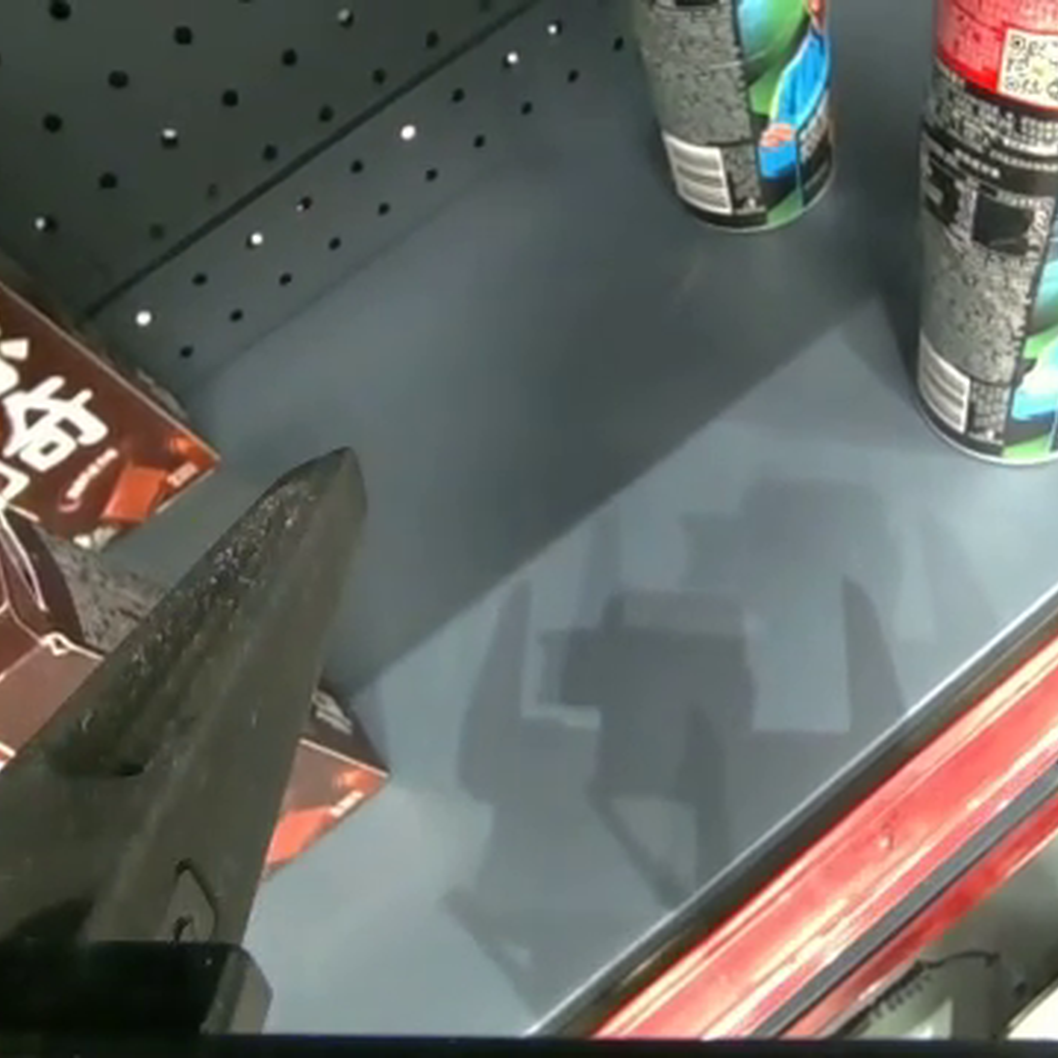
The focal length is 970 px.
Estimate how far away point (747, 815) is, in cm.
29.1
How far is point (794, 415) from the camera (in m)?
0.342
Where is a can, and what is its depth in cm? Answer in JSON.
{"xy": [736, 54], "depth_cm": 30.3}
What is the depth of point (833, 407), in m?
0.341
